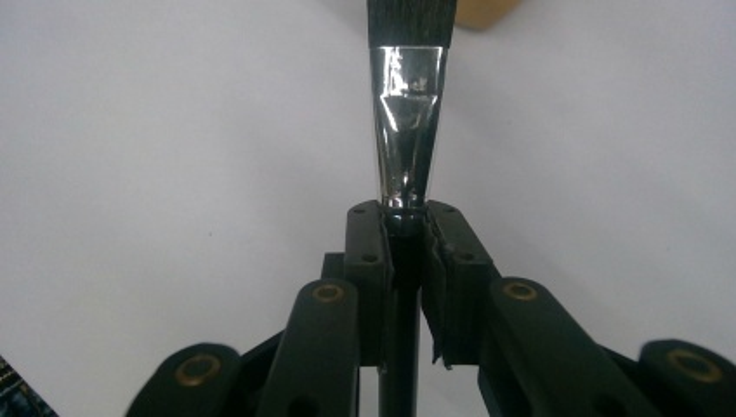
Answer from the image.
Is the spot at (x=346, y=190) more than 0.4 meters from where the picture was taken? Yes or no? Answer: No
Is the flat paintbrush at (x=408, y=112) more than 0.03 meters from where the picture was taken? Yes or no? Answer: Yes
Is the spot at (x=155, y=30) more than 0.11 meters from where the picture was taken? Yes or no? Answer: Yes
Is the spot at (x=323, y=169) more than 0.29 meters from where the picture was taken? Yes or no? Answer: No
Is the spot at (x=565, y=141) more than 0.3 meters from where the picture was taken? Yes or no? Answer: No
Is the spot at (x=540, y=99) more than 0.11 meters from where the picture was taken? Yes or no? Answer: Yes
